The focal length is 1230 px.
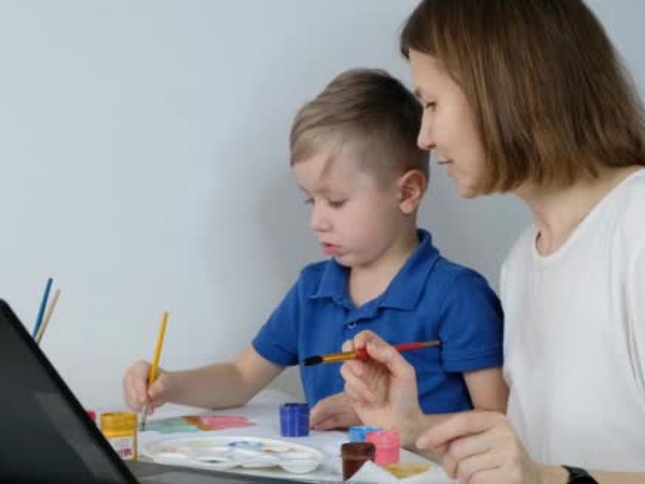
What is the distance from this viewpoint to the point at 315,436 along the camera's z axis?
136 cm

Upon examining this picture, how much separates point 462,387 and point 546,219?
1.11 ft

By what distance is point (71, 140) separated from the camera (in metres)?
1.66

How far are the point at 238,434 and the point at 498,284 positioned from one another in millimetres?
880

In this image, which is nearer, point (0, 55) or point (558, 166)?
point (558, 166)

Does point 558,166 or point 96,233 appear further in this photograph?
point 96,233

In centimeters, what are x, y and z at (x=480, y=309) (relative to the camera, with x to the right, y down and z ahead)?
(20, 9, 161)

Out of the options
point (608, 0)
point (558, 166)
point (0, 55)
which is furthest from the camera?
point (608, 0)

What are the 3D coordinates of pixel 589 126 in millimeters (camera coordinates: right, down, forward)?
(278, -121, 1292)

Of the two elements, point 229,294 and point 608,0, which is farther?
point 608,0

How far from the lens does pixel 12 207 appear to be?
1.61 metres

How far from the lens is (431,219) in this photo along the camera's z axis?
6.76 feet

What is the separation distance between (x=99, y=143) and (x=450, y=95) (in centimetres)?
59

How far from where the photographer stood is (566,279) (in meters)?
1.32

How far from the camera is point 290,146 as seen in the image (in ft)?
6.02

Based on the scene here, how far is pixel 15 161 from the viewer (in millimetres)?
1614

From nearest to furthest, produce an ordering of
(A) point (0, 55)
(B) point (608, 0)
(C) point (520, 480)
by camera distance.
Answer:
(C) point (520, 480) → (A) point (0, 55) → (B) point (608, 0)

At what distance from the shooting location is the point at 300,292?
1.77m

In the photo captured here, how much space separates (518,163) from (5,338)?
66 centimetres

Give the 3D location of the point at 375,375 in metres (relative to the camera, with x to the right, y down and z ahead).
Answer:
(0.06, 0.14, 1.29)

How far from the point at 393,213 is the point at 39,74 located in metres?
0.51

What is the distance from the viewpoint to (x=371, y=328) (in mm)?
1681

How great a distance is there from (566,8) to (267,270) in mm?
741
